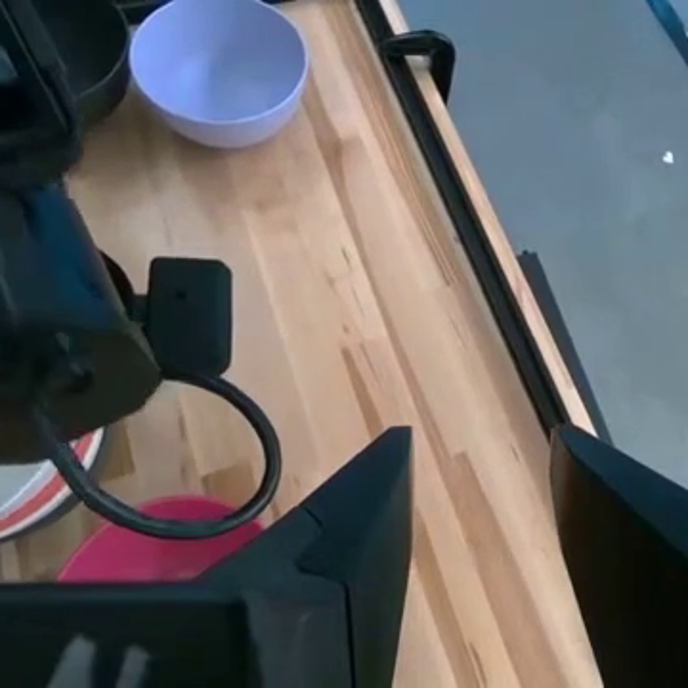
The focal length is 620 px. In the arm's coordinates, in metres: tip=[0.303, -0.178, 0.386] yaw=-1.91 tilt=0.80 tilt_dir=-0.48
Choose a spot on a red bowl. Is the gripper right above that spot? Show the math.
Red bowl: pixel (121, 555)
Going straight down, the gripper lands at: (373, 585)
Error right in the image ≈ -0.163 m
Error up in the image ≈ 0.012 m
Image right, in the arm's axes = (cos(yaw), sin(yaw)) = (cos(-1.91), sin(-1.91)) = (-0.333, -0.943)
Image up, in the arm's axes = (-sin(yaw), cos(yaw)) = (0.943, -0.333)
Move = error right × image right + error up × image up = -0.163 × (-0.333, -0.943) + 0.012 × (0.943, -0.333) = (0.066, 0.150) m
Goal = tip + move = (0.303, -0.178) + (0.066, 0.150) = (0.369, -0.028) m
Length of the move = √(0.066² + 0.150²) = 0.164 m
Lined up (within 0.02 m)? 0.164 ≥ 0.02, so no
